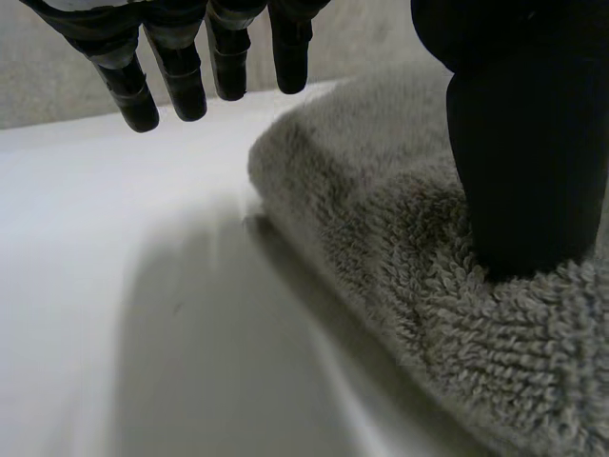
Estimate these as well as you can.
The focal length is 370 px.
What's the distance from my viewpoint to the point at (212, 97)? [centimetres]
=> 60.3
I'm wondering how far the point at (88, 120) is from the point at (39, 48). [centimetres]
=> 10.9
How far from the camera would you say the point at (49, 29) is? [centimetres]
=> 51.4
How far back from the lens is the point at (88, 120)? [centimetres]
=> 55.7
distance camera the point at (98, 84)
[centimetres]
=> 56.2
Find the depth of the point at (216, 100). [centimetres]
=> 57.9
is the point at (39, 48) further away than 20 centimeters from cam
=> yes
